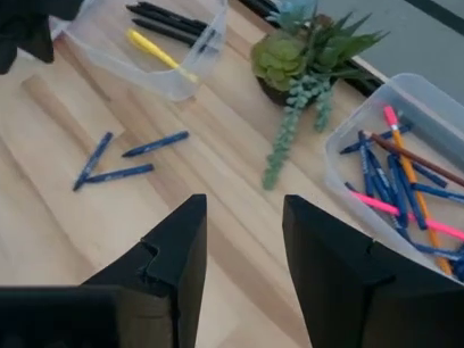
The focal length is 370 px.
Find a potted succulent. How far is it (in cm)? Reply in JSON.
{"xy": [301, 56], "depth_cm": 41.5}
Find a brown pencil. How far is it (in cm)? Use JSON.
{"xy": [382, 142], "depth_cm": 41.6}
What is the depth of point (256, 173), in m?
0.444
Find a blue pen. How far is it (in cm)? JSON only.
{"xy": [180, 135], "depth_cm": 47.1}
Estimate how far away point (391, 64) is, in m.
1.457
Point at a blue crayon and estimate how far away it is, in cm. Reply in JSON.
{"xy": [458, 198], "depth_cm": 39.7}
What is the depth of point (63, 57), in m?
0.551
